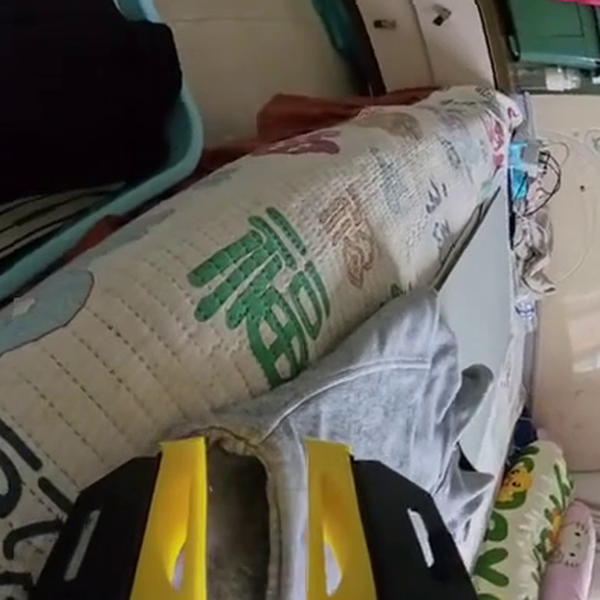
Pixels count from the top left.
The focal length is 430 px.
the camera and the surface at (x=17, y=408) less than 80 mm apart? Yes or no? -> No
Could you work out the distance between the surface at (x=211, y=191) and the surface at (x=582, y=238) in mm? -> About 1927 mm
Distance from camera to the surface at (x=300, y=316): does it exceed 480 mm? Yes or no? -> No
